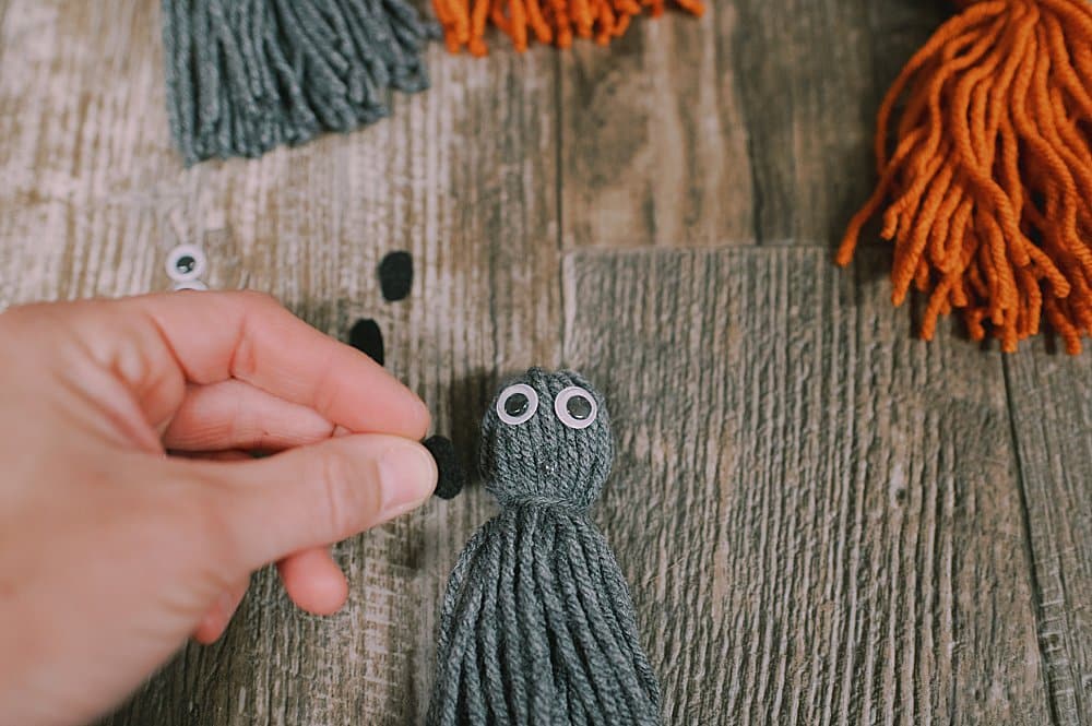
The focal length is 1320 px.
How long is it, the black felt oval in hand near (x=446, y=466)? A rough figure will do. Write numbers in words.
seventeen millimetres
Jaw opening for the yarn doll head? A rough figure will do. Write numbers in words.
thirty-four millimetres
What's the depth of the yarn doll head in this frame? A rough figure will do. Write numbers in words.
three hundred thirty-four millimetres
